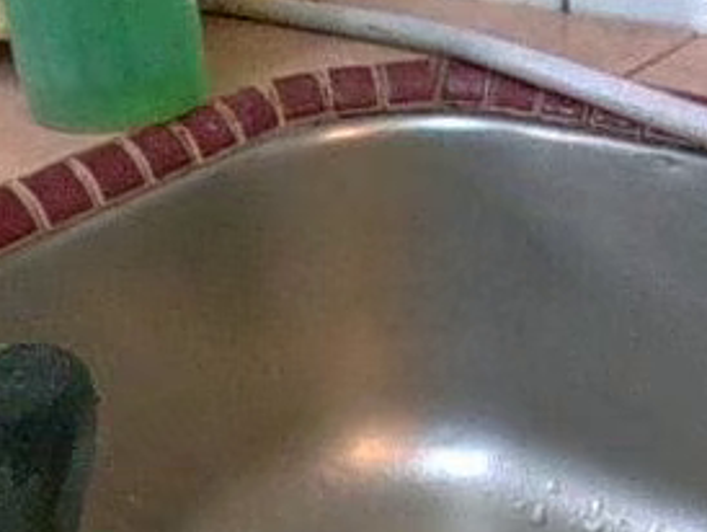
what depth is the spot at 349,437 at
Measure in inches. 14.4 in
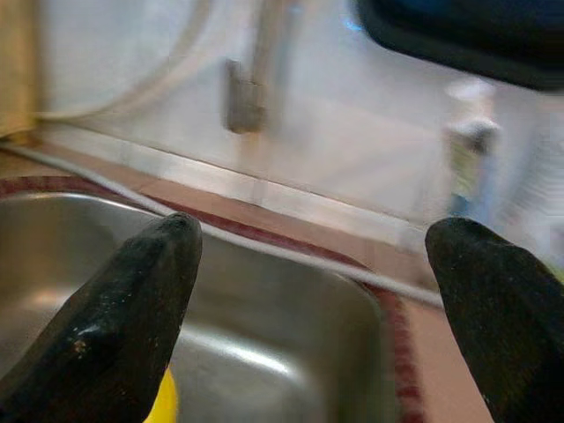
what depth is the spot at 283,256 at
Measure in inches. 14.0 in
